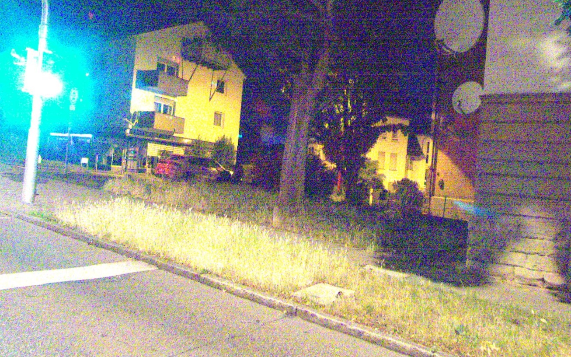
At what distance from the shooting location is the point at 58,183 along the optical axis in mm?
14171

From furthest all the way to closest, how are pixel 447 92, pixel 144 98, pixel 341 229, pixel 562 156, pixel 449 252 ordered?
pixel 144 98 > pixel 447 92 > pixel 341 229 > pixel 449 252 > pixel 562 156

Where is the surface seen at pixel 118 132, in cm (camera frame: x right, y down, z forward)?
(-1121, -302, 3022)

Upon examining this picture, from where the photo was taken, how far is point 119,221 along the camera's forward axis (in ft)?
24.0

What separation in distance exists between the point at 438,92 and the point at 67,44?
91.3 ft

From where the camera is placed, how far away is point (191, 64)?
112 feet

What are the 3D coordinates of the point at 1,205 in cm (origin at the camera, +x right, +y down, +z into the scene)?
(-577, 53, 937)

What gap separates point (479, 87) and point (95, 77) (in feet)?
102

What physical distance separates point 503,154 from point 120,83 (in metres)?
28.9

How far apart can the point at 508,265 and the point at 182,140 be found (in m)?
30.0

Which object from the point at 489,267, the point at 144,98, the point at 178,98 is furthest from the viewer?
the point at 178,98

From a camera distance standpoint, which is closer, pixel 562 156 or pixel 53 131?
pixel 562 156

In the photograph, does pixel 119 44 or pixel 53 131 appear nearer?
pixel 119 44

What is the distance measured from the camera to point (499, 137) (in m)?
6.87

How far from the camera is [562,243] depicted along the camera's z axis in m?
6.24

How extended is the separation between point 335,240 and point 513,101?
424 cm

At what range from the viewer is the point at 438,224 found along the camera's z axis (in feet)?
46.8

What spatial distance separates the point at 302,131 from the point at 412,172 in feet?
109

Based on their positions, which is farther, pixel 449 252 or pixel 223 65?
pixel 223 65

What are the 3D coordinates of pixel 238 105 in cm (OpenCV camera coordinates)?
(-403, -626, 3857)

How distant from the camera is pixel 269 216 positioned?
10701mm

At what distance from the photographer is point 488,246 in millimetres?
6889

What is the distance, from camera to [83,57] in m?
33.8
